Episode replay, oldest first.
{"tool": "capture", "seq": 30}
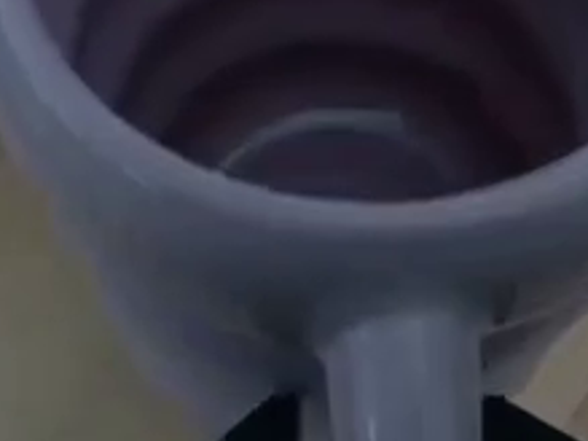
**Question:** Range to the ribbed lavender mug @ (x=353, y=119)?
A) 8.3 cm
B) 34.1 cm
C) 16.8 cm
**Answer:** C) 16.8 cm

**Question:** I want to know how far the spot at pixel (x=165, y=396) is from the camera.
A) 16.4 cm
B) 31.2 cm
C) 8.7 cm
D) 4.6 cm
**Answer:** A) 16.4 cm

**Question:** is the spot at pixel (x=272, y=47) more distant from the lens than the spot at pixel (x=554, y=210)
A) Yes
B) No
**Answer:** A) Yes

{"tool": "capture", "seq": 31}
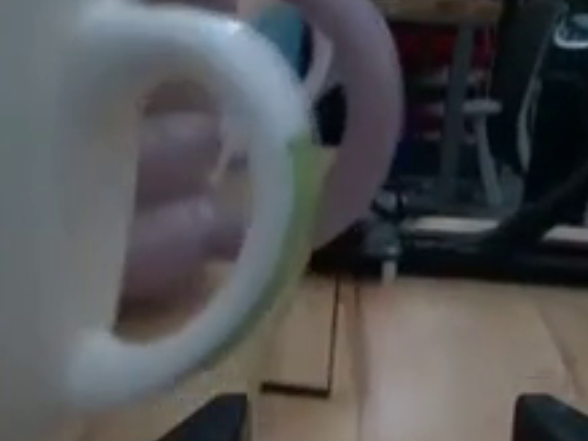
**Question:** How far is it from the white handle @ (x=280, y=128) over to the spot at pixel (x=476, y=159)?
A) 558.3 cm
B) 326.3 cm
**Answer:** B) 326.3 cm

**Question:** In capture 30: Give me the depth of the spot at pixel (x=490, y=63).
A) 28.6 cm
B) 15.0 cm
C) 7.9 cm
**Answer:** B) 15.0 cm

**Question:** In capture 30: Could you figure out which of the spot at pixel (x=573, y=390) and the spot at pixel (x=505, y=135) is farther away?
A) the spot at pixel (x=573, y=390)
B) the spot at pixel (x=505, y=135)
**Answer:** A) the spot at pixel (x=573, y=390)

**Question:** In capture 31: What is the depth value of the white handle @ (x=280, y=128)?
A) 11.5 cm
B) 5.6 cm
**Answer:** A) 11.5 cm

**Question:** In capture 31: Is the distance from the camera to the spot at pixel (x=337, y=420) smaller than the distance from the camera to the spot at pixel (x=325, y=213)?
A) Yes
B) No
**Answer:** B) No

